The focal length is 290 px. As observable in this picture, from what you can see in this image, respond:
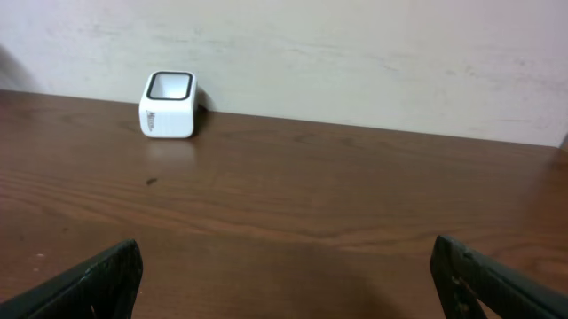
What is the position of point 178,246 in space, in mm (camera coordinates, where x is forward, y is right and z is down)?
(301, -108, 93)

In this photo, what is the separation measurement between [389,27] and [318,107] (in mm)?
188

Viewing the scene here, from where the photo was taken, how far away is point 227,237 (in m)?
0.317

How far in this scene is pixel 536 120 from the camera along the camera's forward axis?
54.2 cm

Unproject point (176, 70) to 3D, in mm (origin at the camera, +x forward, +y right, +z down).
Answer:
(576, -211, -176)

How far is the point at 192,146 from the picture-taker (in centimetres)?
48.3

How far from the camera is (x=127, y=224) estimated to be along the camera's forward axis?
323mm

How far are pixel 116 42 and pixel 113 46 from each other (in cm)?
1.3

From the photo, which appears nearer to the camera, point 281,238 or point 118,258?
point 118,258

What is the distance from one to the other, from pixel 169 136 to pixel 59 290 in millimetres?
457

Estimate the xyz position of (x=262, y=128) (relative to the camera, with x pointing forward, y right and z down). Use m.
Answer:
(0.560, -0.037, -0.057)

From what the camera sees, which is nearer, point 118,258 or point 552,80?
point 118,258

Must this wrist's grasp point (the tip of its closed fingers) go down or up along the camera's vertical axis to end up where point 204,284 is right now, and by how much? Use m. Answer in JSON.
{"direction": "down", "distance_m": 0.083}

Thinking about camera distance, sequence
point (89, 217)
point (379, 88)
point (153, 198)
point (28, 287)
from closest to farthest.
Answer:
point (28, 287)
point (89, 217)
point (153, 198)
point (379, 88)

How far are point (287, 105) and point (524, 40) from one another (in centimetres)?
41.8

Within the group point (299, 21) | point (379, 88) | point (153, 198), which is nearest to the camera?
point (153, 198)

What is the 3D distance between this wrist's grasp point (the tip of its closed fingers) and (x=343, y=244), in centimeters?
24.5

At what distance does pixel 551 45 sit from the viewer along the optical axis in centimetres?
47.6

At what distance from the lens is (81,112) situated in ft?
1.863

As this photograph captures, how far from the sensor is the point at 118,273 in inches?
3.33

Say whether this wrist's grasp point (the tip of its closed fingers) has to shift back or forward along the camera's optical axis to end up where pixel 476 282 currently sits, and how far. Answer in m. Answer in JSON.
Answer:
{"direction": "back", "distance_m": 0.024}

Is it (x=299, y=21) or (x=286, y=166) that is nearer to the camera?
(x=286, y=166)

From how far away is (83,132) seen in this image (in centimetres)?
49.7

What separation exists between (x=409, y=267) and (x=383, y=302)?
58 mm

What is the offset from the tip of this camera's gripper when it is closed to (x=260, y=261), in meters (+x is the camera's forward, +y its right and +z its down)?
(0.199, -0.021, 0.071)

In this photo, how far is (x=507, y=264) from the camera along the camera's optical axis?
31.3cm

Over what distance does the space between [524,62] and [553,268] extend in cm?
35.9
